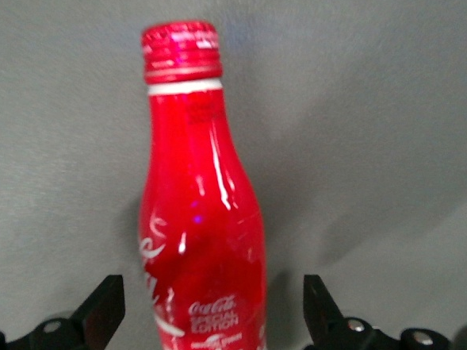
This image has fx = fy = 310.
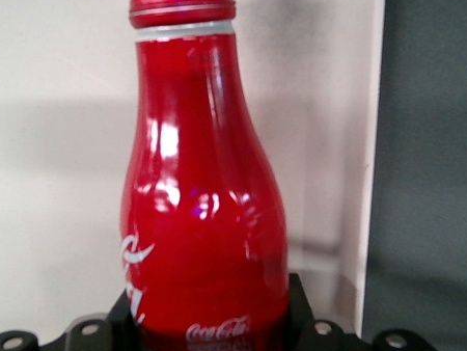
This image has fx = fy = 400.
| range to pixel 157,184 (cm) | 10.7 |
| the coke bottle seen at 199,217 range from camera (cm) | 10.5 |
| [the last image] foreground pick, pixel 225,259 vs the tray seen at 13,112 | pixel 225,259 |
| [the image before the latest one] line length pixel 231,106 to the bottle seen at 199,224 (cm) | 5.9 |
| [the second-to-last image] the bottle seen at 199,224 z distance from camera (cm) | 10.4 |
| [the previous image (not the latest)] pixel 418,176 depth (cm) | 15.6 |
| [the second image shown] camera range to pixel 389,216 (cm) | 16.0 |
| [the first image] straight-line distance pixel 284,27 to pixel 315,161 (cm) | 6.2 |
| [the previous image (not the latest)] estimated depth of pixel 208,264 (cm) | 10.5 |
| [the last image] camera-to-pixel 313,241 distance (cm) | 16.9 |
